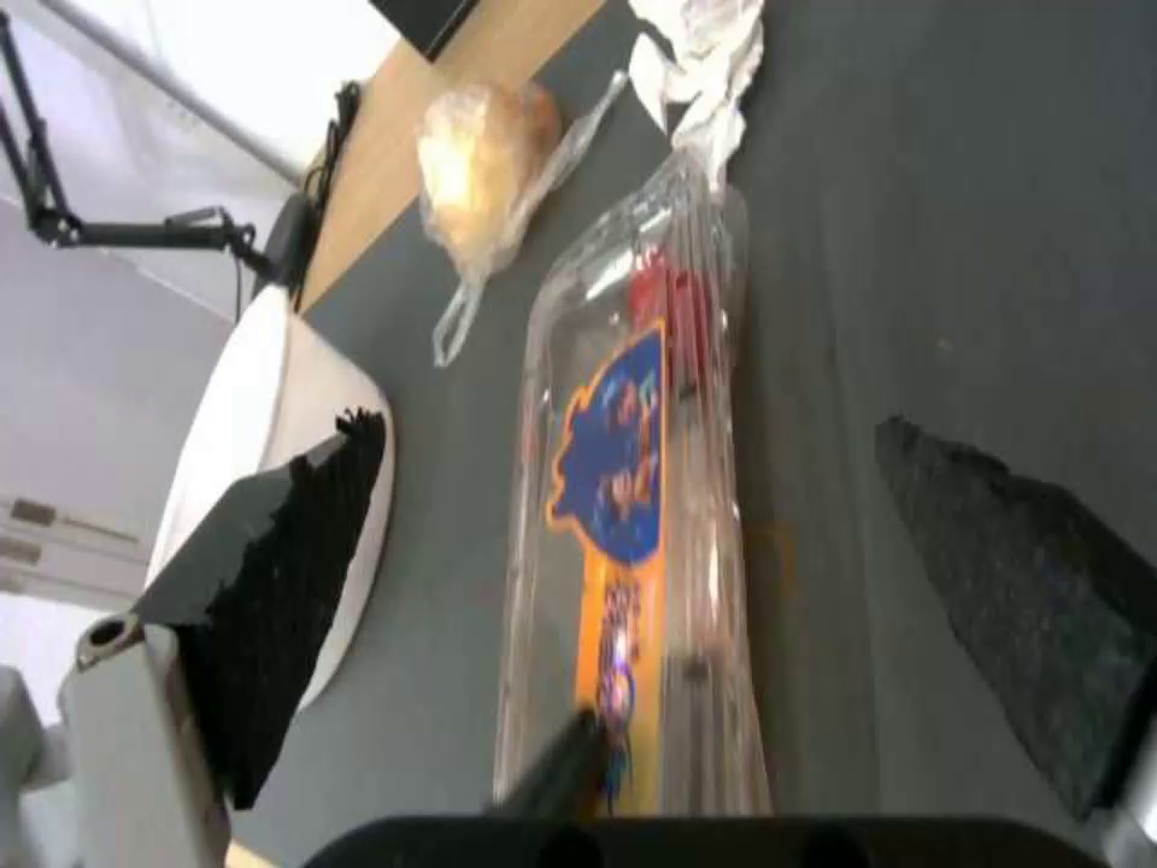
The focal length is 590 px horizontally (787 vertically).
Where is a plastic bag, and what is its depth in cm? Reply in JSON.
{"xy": [483, 136], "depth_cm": 32.6}
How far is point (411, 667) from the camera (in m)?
0.322
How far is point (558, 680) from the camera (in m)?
0.197
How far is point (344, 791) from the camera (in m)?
0.339
